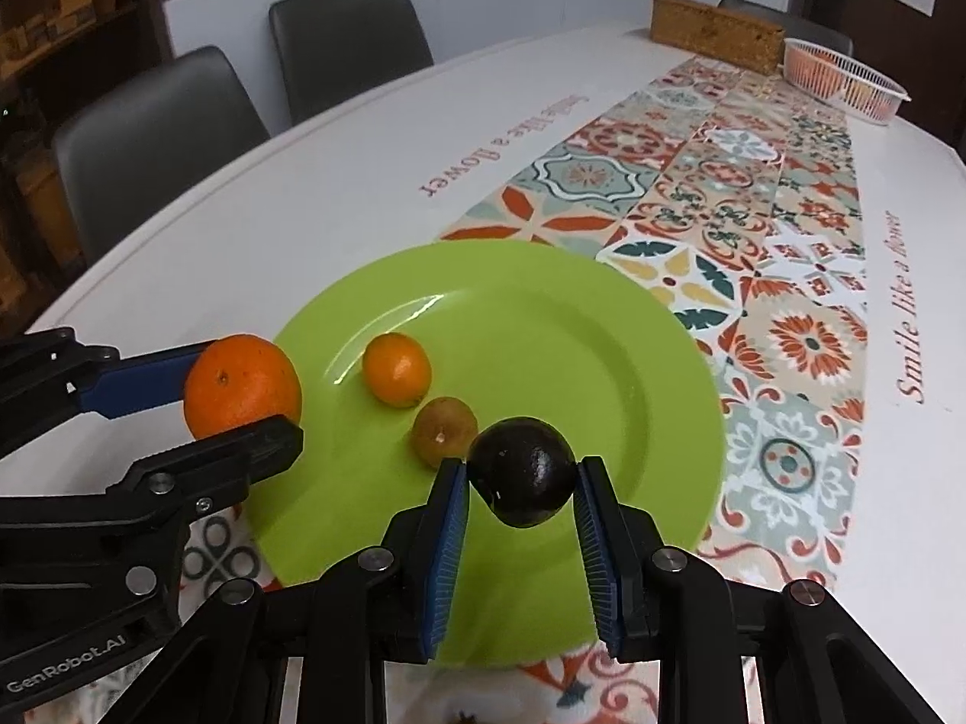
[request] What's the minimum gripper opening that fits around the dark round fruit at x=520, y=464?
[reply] ~2.5 centimetres
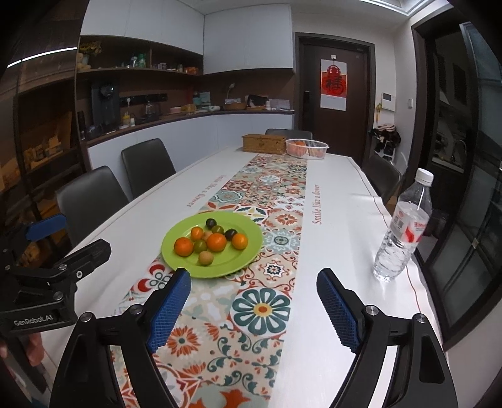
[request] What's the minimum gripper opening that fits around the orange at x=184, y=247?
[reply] ~3.9 centimetres
